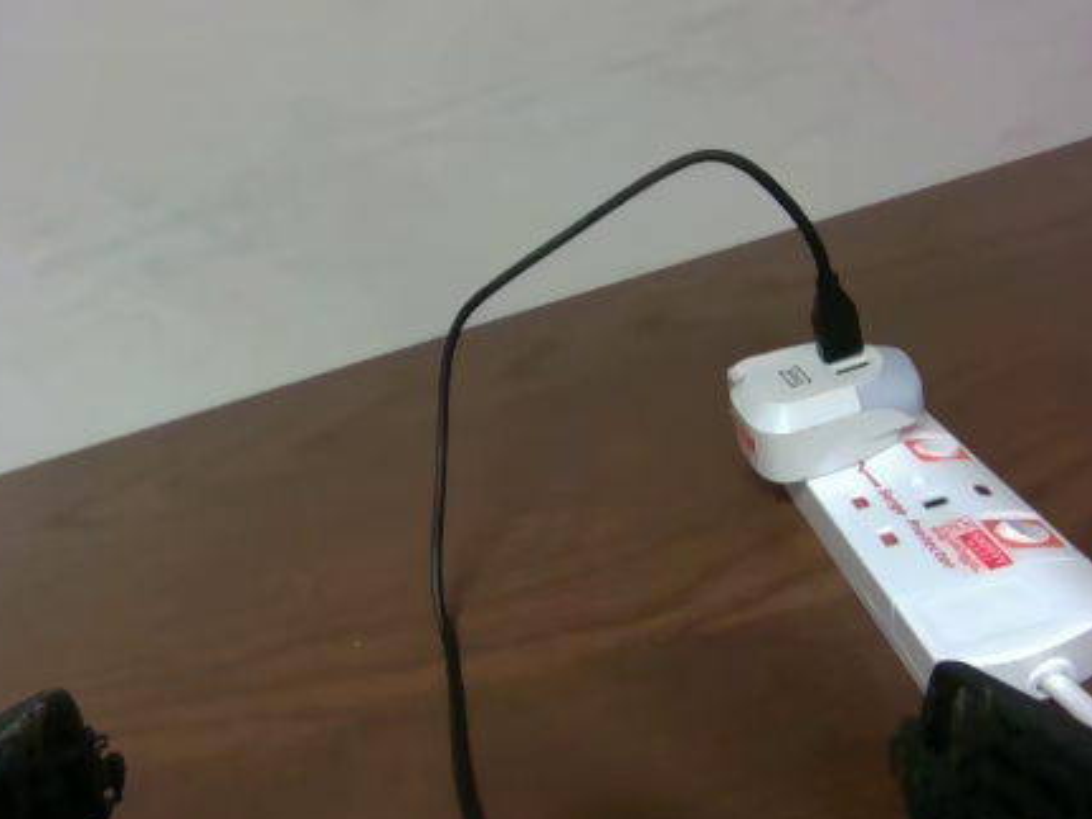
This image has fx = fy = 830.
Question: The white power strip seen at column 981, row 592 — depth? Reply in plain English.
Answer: From the viewpoint of this photo, the white power strip seen at column 981, row 592 is 25.6 cm away.

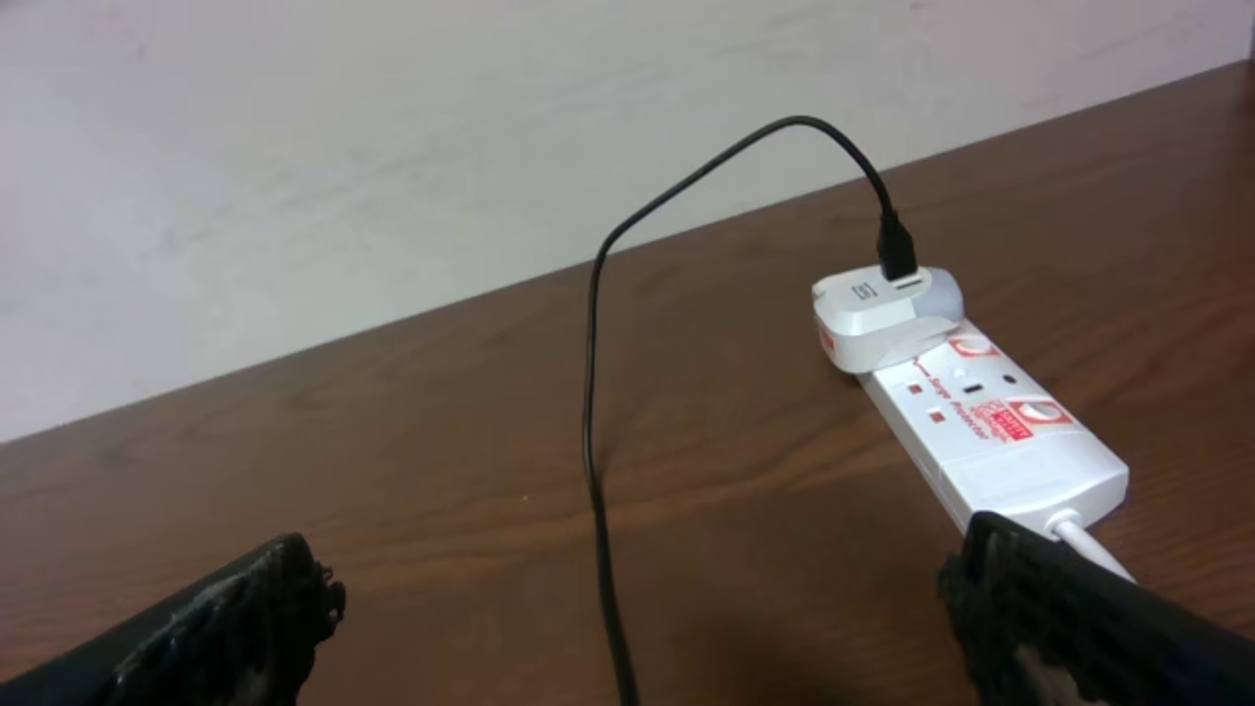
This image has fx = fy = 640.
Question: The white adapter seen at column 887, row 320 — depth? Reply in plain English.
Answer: From the viewpoint of this photo, the white adapter seen at column 887, row 320 is 31.2 cm away.

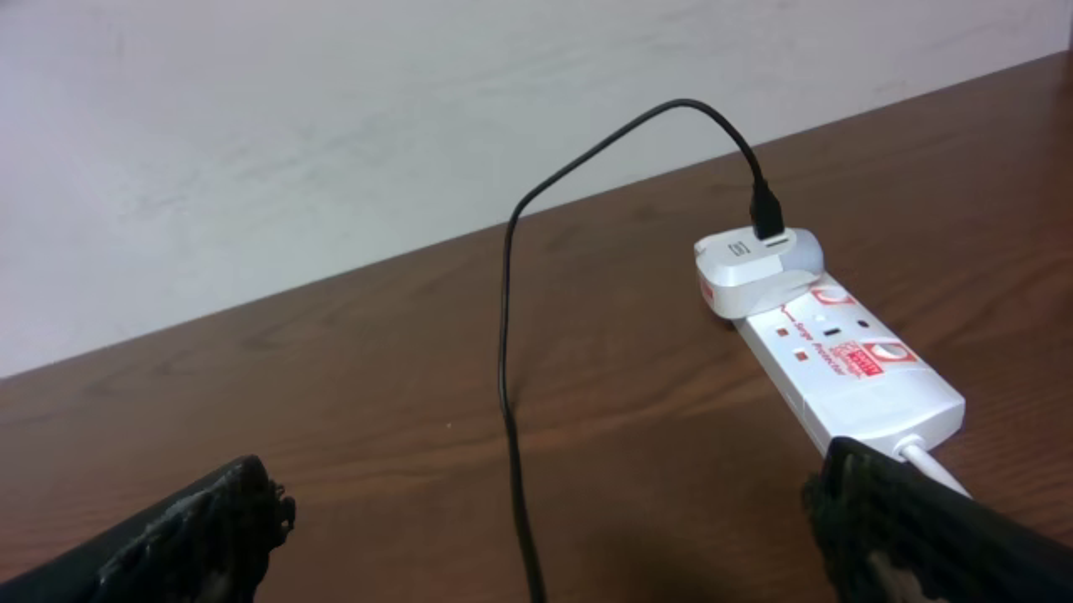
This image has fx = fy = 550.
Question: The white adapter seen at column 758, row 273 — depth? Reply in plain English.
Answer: From the viewpoint of this photo, the white adapter seen at column 758, row 273 is 31.2 cm away.

